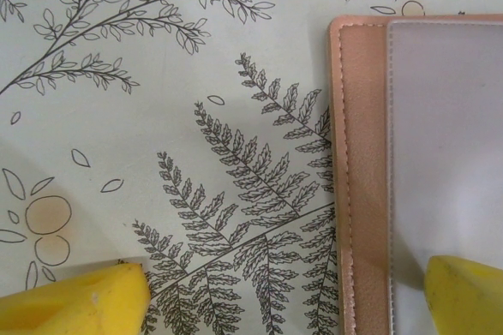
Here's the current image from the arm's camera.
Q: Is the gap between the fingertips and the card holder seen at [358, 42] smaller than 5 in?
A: yep
